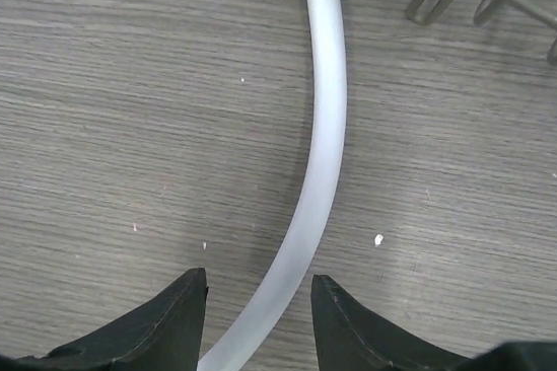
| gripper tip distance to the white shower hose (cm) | 3 |
